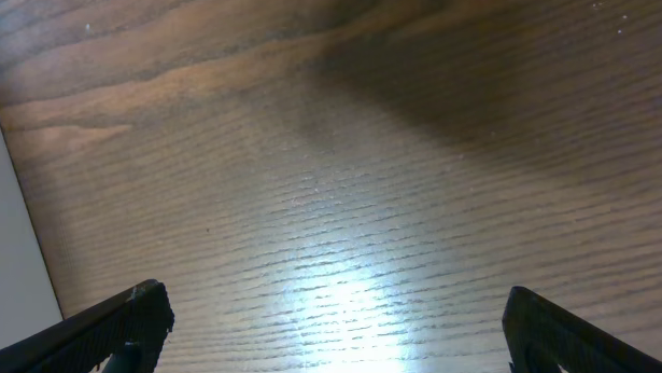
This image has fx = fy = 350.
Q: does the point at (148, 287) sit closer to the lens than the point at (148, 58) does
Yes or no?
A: Yes.
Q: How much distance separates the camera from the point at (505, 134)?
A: Roughly 149 millimetres.
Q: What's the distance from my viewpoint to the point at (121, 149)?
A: Roughly 187 millimetres.
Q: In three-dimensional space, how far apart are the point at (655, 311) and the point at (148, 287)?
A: Roughly 197 millimetres.
